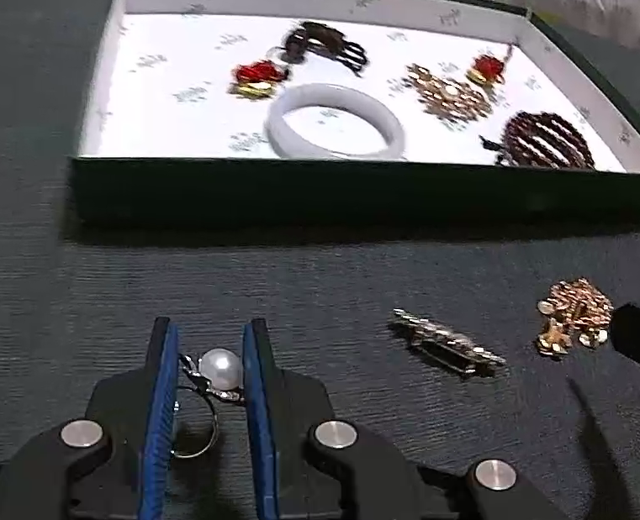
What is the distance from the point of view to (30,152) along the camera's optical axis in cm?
20.6

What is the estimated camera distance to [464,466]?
158 millimetres

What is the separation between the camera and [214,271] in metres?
0.187

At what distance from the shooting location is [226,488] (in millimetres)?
138

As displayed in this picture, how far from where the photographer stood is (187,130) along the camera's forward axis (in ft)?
0.773

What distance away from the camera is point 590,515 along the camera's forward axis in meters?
0.152

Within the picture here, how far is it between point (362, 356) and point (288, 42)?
7.91 inches

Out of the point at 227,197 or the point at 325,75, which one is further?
the point at 325,75

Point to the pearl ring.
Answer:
(216, 370)

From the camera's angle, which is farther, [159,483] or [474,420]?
[474,420]

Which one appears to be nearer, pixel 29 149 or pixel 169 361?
pixel 169 361

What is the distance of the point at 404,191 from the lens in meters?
0.204

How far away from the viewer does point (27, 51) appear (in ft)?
0.855

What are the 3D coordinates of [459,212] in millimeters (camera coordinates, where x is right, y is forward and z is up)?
(62, 223, 19)

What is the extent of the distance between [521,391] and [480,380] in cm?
1.8

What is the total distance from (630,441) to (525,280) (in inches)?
3.40

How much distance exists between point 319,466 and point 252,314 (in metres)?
0.102

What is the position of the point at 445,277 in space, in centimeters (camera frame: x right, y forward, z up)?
(5.2, 20.9, -0.8)
